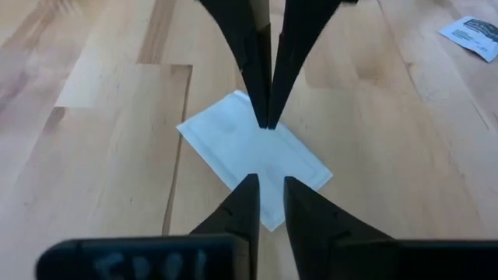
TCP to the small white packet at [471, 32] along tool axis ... 16.4 cm.
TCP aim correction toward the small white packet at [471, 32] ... 19.9 cm right / 7.3 cm up.
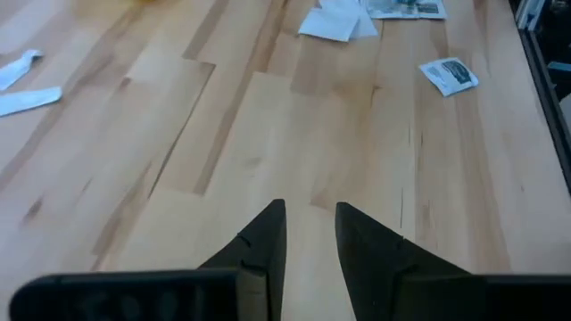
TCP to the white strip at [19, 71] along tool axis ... 21.9 cm.
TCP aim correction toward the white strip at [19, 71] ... 29.5 cm left / 4.3 cm up.
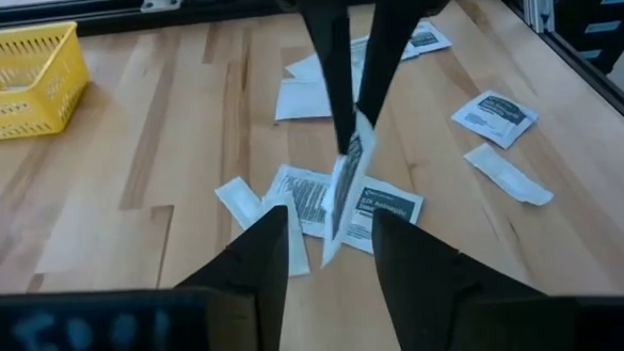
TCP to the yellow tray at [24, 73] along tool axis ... 27.7 cm.
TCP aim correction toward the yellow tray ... 30.9 cm left / 2.0 cm up.
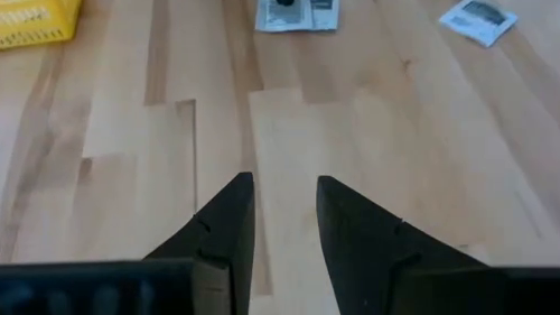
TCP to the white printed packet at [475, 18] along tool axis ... 24.4 cm.
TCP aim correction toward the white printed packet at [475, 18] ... 18.8 cm right / 3.6 cm up.
